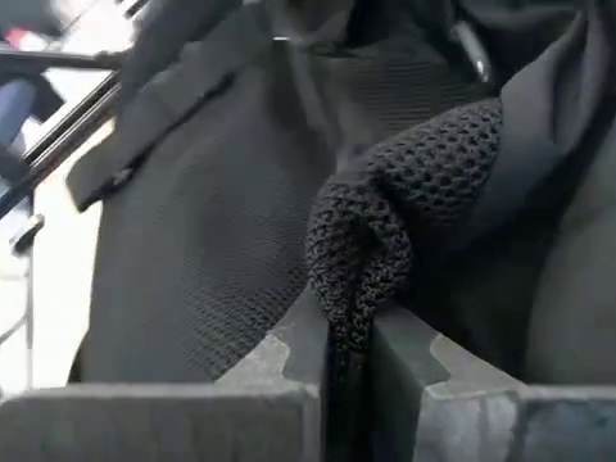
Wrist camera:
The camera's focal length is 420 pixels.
What depth would a depth sensor at the camera report for the point at 368,297? -> 0.09 metres
How much distance lies between the point at 48,149 and the point at 425,365, point to point? -> 0.66 metres
Please report the distance between the lens and the point at 454,368. -> 0.06 metres
does the camera sit more than 0.05 metres from the point at 425,365 -> Yes
which of the point at 48,149 and the point at 366,307 does the camera see from farther away -> The point at 48,149
